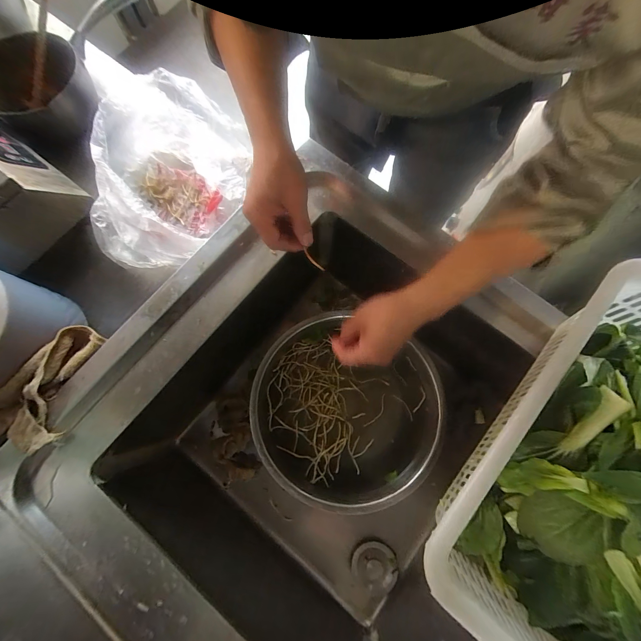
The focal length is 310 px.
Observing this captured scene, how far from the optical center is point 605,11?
0.540 ft

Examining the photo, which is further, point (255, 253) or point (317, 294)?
point (317, 294)

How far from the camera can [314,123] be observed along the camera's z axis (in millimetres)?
643

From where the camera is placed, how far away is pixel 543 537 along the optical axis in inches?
11.85

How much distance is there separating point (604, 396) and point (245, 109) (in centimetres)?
49.0

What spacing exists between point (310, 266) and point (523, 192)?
448 mm

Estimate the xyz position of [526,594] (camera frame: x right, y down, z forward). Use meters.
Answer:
(0.215, 0.287, 0.324)

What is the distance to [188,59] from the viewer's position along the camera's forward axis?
1.421m

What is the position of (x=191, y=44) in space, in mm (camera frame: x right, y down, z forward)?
(-596, -1276, 1429)

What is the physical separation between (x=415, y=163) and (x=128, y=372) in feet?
1.803

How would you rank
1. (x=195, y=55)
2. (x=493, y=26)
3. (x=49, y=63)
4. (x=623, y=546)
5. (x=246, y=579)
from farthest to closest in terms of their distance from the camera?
(x=195, y=55) > (x=49, y=63) > (x=246, y=579) > (x=623, y=546) > (x=493, y=26)

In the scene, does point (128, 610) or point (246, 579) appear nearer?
point (128, 610)

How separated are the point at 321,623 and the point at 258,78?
82.1cm

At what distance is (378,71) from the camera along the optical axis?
0.324 m

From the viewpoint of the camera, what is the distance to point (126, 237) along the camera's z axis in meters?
0.471

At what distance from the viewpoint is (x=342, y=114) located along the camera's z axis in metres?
0.582

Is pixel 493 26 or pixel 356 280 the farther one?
pixel 356 280

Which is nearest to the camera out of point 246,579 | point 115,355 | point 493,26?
point 493,26

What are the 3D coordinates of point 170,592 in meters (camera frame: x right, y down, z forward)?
(-0.182, 0.332, 0.377)

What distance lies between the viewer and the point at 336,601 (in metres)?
0.573

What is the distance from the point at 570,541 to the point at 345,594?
1.503 feet

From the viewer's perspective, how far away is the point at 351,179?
1.632ft

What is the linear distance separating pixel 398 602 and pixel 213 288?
623 mm
